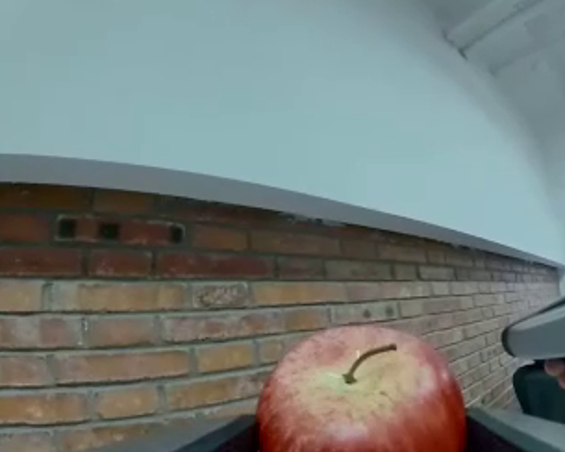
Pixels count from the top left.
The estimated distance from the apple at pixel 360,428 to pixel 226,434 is 0.036 m.
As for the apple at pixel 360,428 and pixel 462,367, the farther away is pixel 462,367.
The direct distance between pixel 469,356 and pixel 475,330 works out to 0.119 m.
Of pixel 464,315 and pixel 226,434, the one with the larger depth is pixel 464,315.
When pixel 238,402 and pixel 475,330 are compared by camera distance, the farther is pixel 475,330.
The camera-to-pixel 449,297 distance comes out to 0.832 m.
